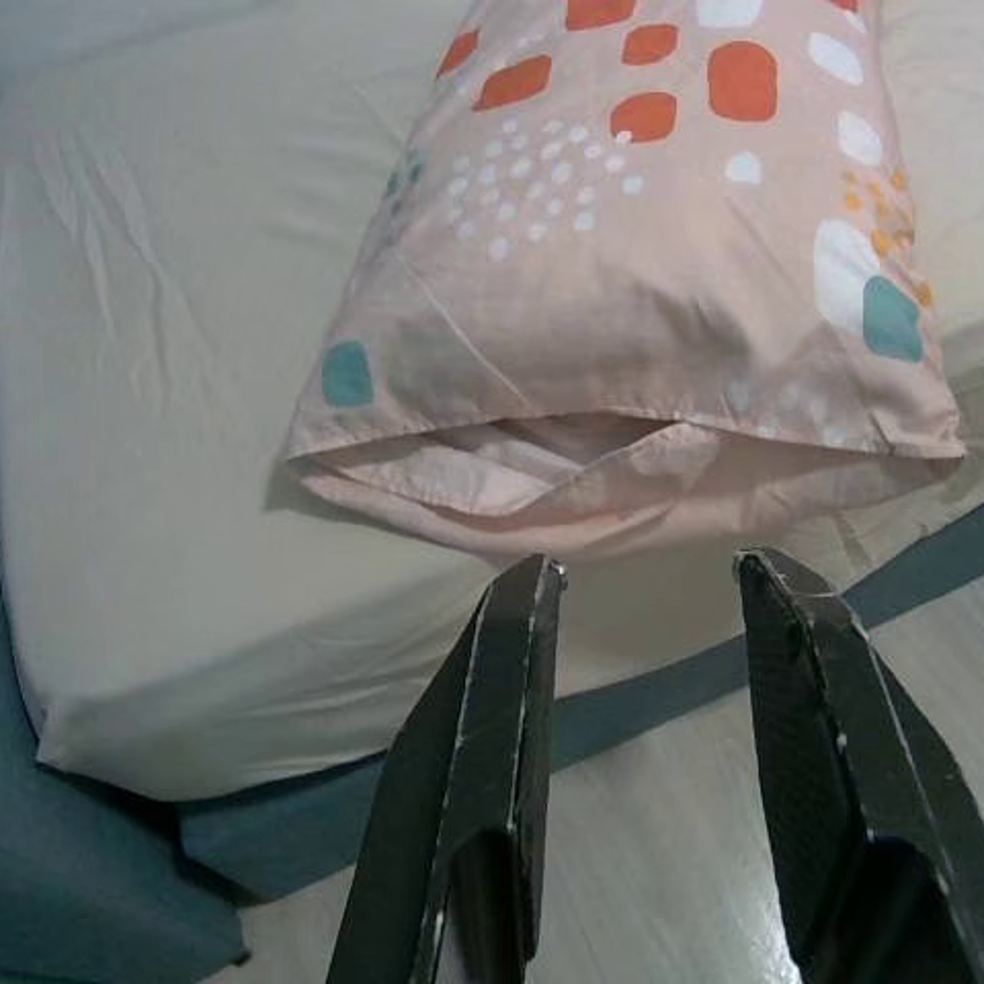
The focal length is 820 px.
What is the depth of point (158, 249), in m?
0.749
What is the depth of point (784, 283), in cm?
48.0
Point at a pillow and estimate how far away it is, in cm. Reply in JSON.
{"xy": [636, 308], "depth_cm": 48.5}
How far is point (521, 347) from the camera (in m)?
0.502
